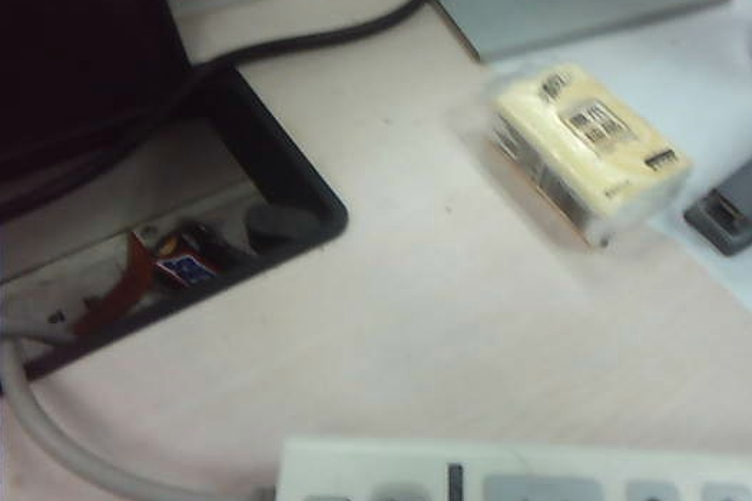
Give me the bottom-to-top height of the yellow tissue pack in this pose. 3.0 centimetres
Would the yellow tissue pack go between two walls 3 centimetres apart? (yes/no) no
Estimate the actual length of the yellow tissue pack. 8.2 centimetres
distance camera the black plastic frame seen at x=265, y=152 27.9 centimetres
